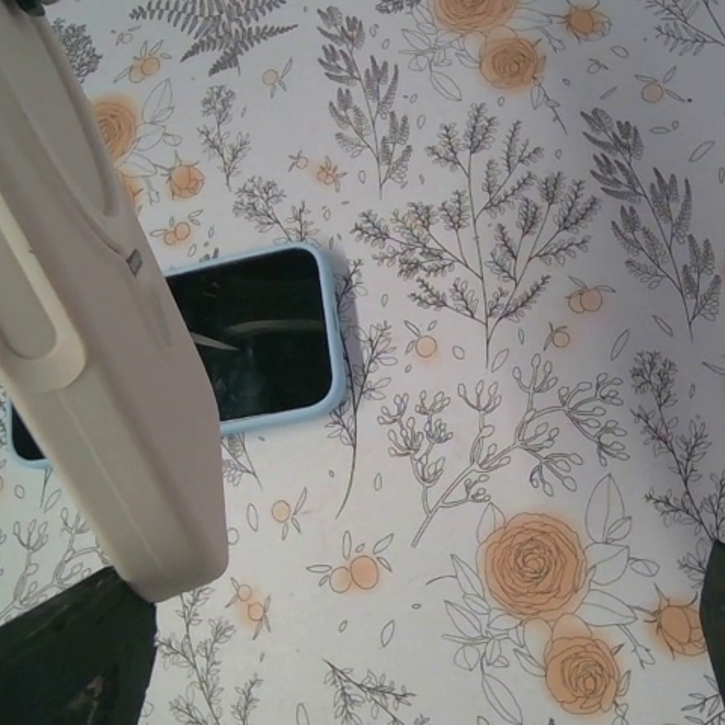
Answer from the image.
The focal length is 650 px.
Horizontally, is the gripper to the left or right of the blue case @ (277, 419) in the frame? right
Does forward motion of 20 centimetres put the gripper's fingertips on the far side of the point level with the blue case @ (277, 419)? Yes
